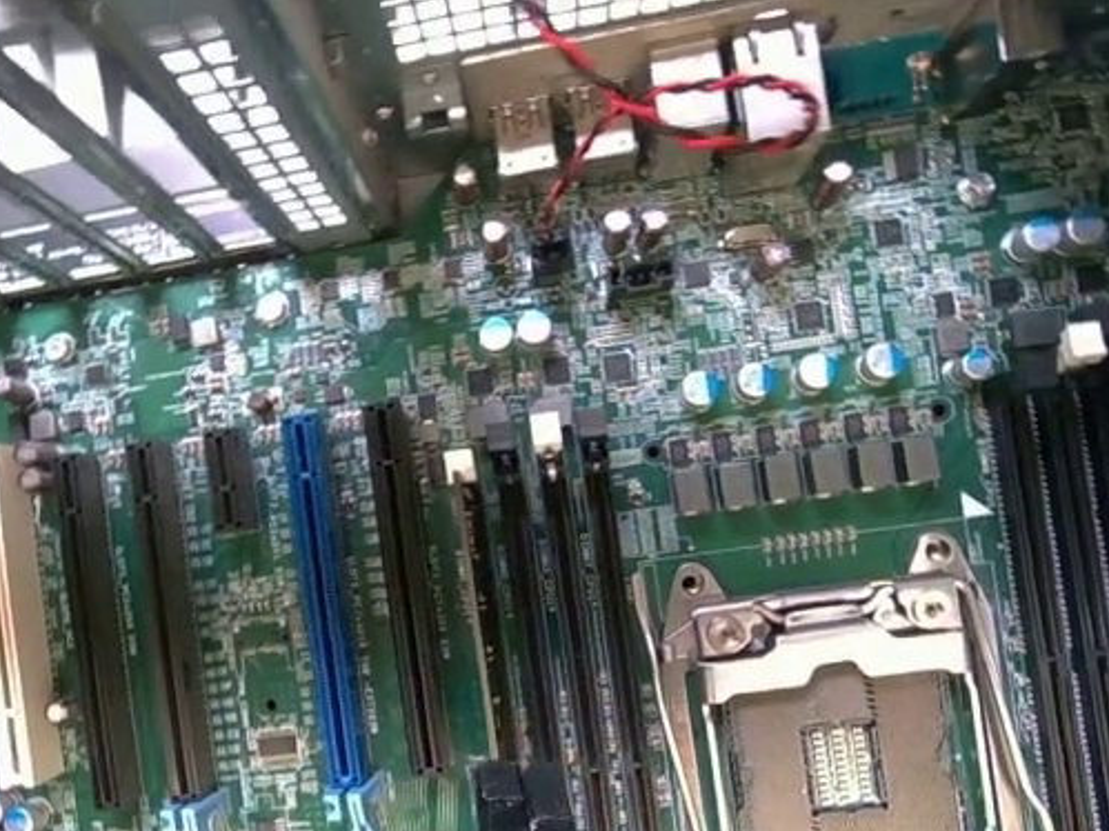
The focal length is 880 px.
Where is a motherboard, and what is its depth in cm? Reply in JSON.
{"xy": [785, 423], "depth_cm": 20.6}
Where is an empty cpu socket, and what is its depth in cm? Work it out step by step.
Location: (841, 765)
Edges: (703, 759), (990, 712)
Span in pixels = sqrt((990 - 703)^2 + (759 - 712)^2) = 291 px
Actual span: about 6.6 cm
Distance = focal length * actual span / span in pixels = 880 * 6.6 / 291 = 20.0 cm
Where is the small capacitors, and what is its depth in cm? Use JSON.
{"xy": [810, 372], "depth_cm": 19.8}
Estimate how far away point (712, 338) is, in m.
0.209
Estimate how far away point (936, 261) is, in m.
0.203
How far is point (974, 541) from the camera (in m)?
0.201
